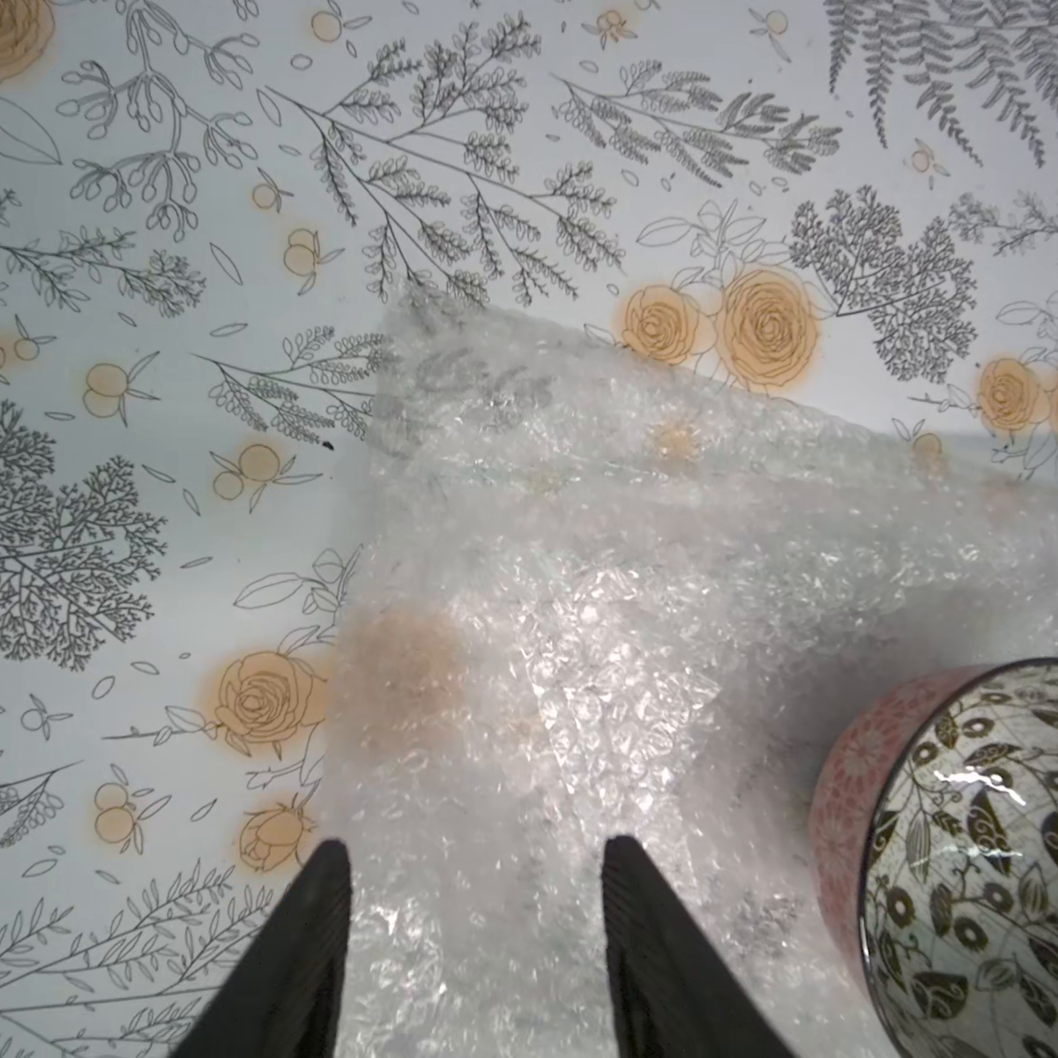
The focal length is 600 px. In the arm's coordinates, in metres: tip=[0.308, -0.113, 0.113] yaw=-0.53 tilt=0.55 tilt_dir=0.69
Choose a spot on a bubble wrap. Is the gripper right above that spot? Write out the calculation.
Bubble wrap: at (668, 567)
Where the gripper would land: (407, 709)
Error right in the image ≈ 0.090 m
Error up in the image ≈ 0.041 m
Image right, in the arm's axes = (cos(yaw), sin(yaw)) = (cos(-0.53), sin(-0.53)) = (0.863, -0.506)
Image up, in the arm's axes = (-sin(yaw), cos(yaw)) = (0.506, 0.863)
Move = error right × image right + error up × image up = 0.090 × (0.863, -0.506) + 0.041 × (0.506, 0.863) = (0.098, -0.010) m
Target = tip + move = (0.308, -0.113) + (0.098, -0.010) = (0.406, -0.123) m
Length of the move = √(0.098² + (-0.010)²) = 0.099 m
Lined up (within 0.02 m)? 0.099 ≥ 0.02, so no
